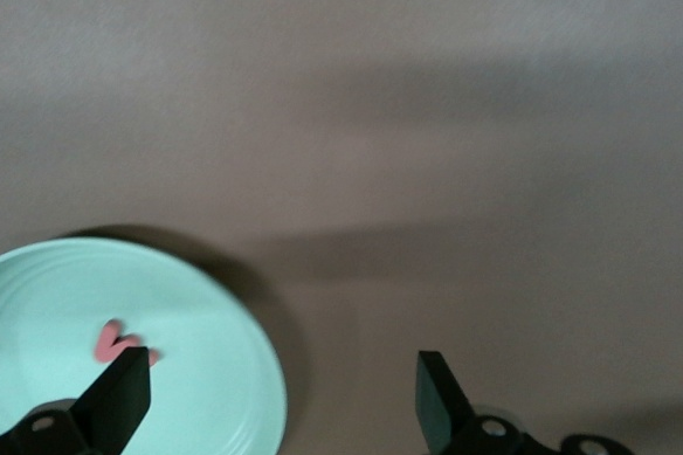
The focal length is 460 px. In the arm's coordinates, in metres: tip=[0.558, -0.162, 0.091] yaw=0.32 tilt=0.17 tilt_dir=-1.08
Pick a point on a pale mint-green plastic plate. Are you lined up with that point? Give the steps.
Pale mint-green plastic plate: pixel (19, 325)
Where the gripper would land: (289, 268)
Error right in the picture ≈ -0.158 m
Error up in the picture ≈ -0.031 m
Picture right, in the arm's axes = (cos(yaw), sin(yaw)) = (cos(0.32), sin(0.32)) = (0.949, 0.315)
Picture up, in the arm's axes = (-sin(yaw), cos(yaw)) = (-0.315, 0.949)
Move = error right × picture right + error up × picture up = -0.158 × (0.949, 0.315) + (-0.031) × (-0.315, 0.949) = (-0.140, -0.079) m
Goal = tip + move = (0.558, -0.162) + (-0.140, -0.079) = (0.418, -0.241) m
Distance to move = √((-0.140)² + (-0.079)²) = 0.161 m
Lined up (within 0.02 m)? 0.161 ≥ 0.02, so no
